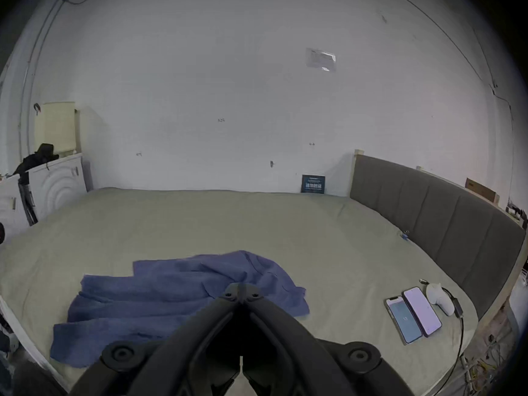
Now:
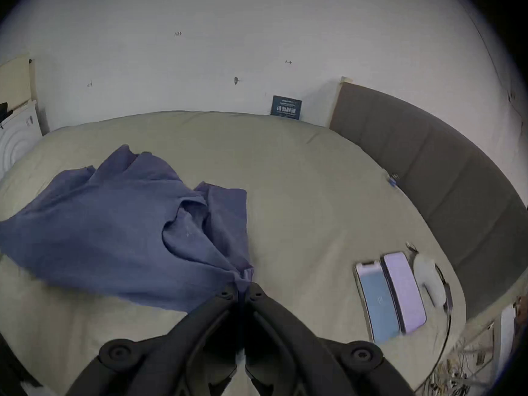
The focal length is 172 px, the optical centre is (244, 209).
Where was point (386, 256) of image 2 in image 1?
[405, 292]
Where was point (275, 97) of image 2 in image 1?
[304, 176]
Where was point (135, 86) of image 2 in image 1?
[182, 164]
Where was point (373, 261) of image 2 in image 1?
[397, 297]
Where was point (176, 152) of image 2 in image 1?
[245, 234]
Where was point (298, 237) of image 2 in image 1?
[348, 289]
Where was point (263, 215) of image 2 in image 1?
[324, 279]
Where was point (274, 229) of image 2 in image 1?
[333, 287]
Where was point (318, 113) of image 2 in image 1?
[340, 185]
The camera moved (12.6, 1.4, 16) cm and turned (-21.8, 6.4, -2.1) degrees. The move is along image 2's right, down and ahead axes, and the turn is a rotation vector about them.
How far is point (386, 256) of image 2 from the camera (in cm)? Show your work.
Match in image 1: (405, 292)
Lens distortion: too large to triangulate
Depth ≈ 25.5 cm
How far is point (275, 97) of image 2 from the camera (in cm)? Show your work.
Match in image 1: (304, 176)
Lens distortion: too large to triangulate
Depth ≈ 84.7 cm
